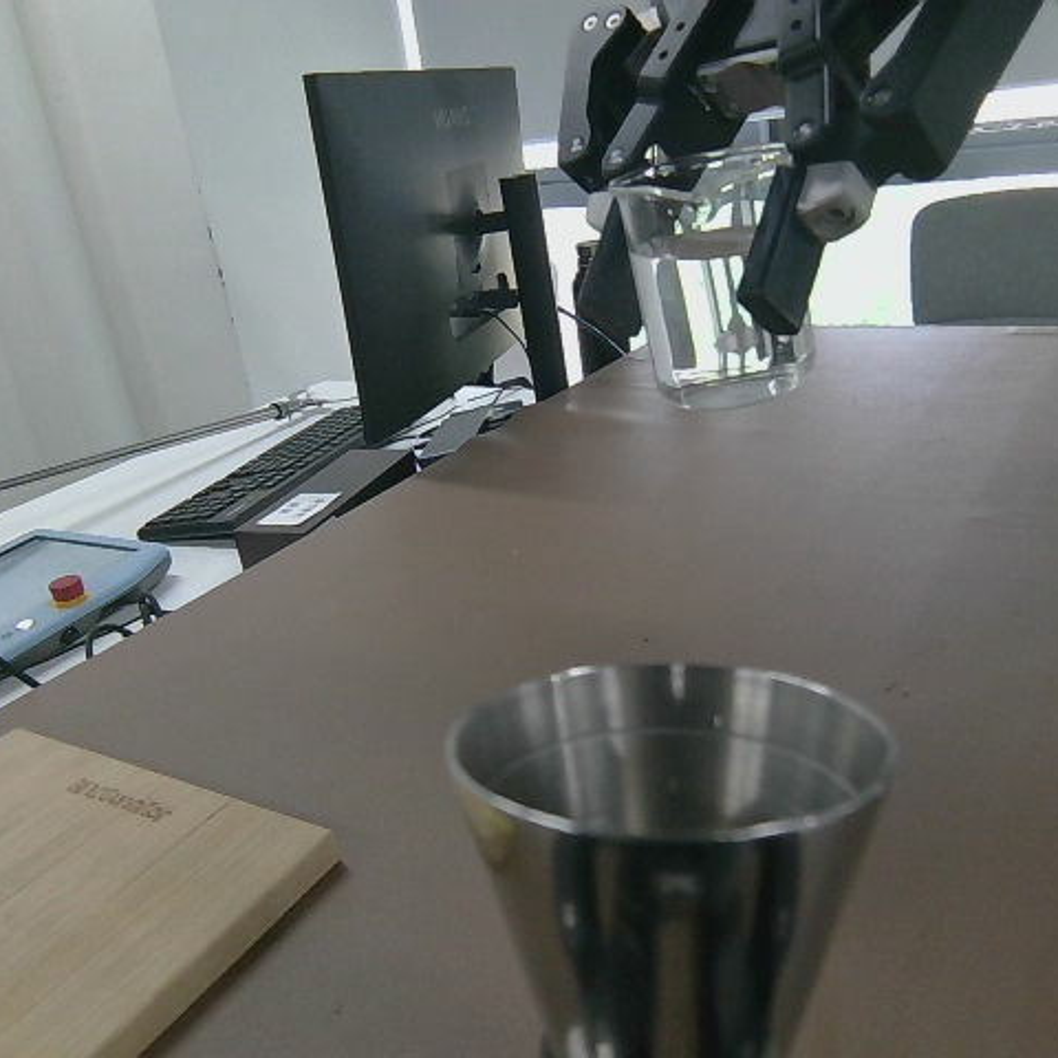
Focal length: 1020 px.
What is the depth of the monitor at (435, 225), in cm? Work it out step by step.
Physical size ≈ 31.2 cm
Endpoints: (409, 72), (463, 384)
Size in pixels = √((463 - 409)² + (384 - 72)²) = 317 px
Distance from the camera = focal length × physical size / size in pixels = 1020 × 31.2 / 317 = 100.4 cm
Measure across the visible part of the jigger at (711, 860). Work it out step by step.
Physical size ≈ 7.2 cm
Endpoints: (486, 860), (856, 860)
Size in pixels = 856 - 486 = 370 px
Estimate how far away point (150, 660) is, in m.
0.668
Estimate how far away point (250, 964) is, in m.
0.413
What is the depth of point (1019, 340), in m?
1.125
